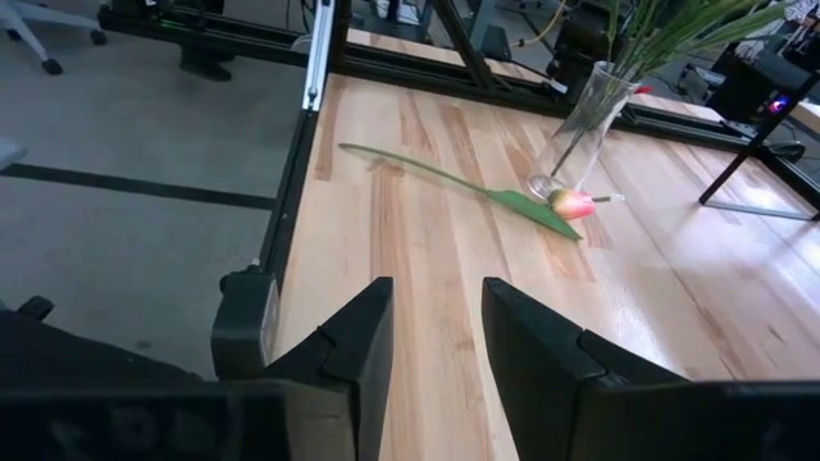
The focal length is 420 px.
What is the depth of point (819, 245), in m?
0.529
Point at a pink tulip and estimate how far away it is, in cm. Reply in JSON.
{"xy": [570, 202], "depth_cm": 41.6}
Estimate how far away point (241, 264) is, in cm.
128.5
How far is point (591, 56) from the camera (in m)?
0.578
